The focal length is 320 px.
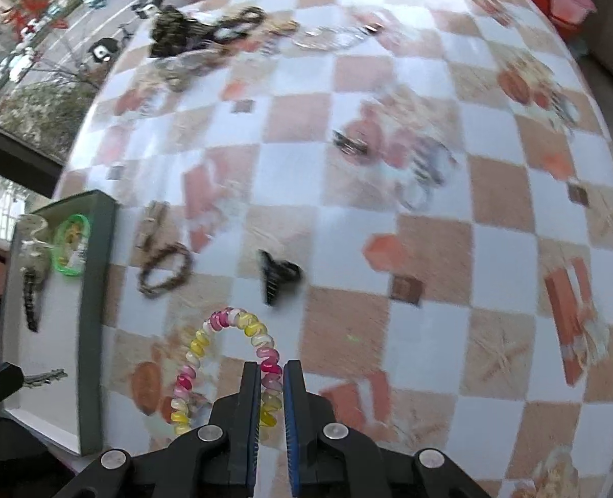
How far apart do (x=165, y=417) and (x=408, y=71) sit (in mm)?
423

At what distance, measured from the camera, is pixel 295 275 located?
0.796 ft

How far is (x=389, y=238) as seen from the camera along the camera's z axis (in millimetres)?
242

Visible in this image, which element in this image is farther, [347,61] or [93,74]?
[93,74]

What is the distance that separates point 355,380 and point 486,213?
0.563 feet

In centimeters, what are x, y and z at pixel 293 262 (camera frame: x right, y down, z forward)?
(-1.0, 1.1, 25.2)

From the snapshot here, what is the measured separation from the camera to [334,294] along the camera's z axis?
23.8cm

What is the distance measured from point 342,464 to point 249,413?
0.031 m

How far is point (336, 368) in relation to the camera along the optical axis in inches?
8.69

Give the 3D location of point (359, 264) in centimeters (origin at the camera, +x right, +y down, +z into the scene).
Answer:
(4.1, 1.2, 24.1)

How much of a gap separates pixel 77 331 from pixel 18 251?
9.25 inches

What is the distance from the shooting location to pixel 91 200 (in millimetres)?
299

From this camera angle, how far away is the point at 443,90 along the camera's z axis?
0.273m

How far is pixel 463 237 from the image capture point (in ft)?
0.752

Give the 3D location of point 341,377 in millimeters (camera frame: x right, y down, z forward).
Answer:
(28, 94, 218)

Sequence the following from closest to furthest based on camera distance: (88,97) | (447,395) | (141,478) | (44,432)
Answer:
(141,478), (447,395), (44,432), (88,97)

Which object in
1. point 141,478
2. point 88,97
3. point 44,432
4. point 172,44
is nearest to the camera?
point 141,478

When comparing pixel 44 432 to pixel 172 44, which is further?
pixel 172 44

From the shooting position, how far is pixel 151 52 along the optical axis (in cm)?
36.9

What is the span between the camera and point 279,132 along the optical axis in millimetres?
294

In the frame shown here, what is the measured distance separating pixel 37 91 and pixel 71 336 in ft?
14.309

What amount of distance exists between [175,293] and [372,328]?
17.5 cm

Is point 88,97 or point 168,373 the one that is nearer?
point 168,373
